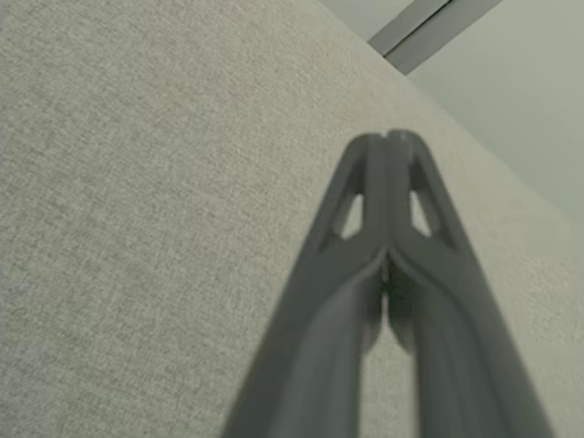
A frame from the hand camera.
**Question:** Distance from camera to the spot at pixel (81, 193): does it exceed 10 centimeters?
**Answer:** yes

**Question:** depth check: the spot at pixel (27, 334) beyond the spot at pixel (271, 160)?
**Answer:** no

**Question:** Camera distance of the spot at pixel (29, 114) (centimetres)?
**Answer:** 23.4 centimeters from the camera.

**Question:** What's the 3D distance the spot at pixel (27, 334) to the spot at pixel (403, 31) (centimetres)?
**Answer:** I'd say 68.2 centimeters.

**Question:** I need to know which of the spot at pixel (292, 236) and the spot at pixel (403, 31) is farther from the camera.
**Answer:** The spot at pixel (403, 31).

